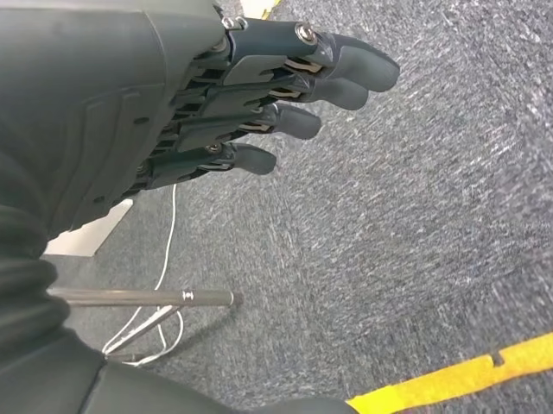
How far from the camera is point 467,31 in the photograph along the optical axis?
500 mm

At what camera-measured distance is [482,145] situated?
18.00 inches

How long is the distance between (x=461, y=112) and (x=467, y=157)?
0.215ft

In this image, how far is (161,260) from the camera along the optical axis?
94.2 centimetres

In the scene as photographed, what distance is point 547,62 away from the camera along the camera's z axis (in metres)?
0.421

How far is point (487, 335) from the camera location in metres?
0.411

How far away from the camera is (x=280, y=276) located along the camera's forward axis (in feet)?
2.151

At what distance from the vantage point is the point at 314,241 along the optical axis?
0.617 meters

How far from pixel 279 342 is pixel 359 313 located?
16.4 centimetres

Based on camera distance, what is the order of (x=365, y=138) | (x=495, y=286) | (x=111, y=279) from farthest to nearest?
(x=111, y=279) > (x=365, y=138) > (x=495, y=286)

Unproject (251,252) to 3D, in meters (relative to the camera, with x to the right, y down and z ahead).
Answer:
(-0.047, 0.087, 0.721)

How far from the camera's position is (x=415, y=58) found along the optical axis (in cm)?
55.2

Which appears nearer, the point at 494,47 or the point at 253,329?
the point at 494,47

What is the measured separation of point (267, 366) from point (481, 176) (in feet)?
1.488

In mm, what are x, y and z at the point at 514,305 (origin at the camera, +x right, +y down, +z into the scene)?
(270, 113, 398)

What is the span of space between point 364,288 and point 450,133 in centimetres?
25.1

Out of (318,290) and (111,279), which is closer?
(318,290)

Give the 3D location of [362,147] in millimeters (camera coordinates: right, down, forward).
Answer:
(139, -96, 588)

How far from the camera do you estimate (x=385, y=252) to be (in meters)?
0.523

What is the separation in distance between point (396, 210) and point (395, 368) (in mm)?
215

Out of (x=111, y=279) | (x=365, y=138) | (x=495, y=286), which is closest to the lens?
(x=495, y=286)

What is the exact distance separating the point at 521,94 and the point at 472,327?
29.4 centimetres

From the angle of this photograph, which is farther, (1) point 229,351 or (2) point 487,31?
(1) point 229,351
